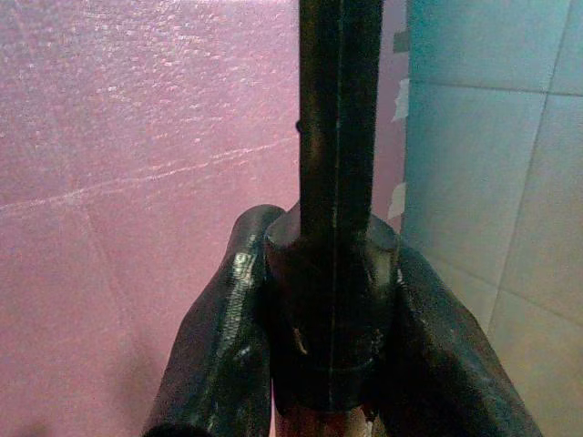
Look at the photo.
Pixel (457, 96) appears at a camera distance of 16.1 in.
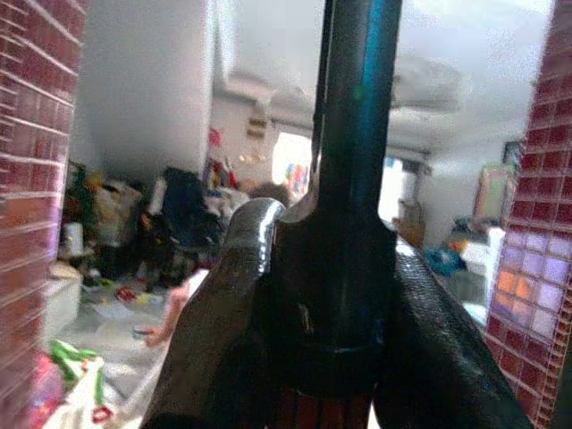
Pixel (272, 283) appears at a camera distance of 2.6 in.
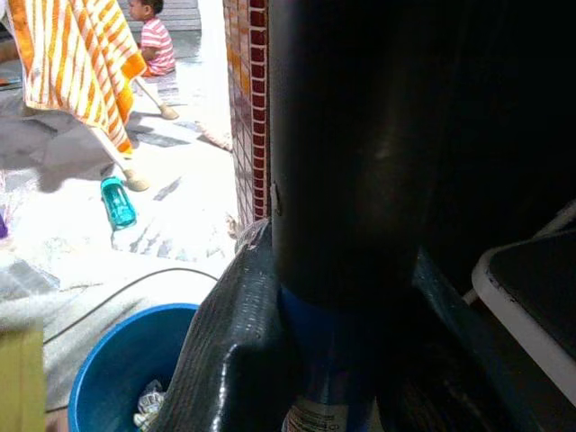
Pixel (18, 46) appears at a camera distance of 39.3 in.
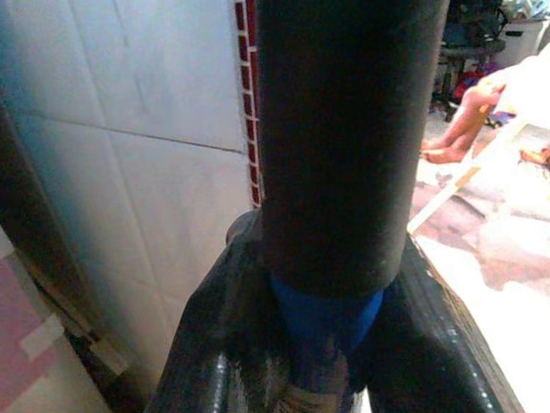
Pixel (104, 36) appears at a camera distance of 11.5 in.
